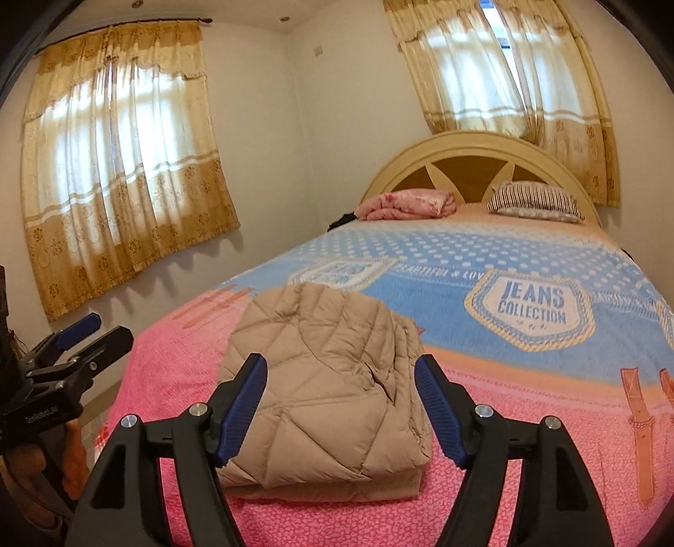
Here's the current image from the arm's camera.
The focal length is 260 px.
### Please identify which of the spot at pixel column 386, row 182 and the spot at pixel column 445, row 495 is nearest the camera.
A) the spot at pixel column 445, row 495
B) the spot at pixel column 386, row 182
A

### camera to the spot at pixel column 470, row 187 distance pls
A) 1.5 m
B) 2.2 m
A

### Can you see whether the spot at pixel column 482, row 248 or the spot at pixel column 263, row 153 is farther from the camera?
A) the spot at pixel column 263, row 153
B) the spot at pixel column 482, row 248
A

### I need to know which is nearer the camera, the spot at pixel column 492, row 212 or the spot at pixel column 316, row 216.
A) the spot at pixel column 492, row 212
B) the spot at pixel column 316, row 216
A

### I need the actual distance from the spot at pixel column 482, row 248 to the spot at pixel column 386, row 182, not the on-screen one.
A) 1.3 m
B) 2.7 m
A

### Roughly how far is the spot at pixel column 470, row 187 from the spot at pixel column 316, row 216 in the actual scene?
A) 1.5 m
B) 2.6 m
A

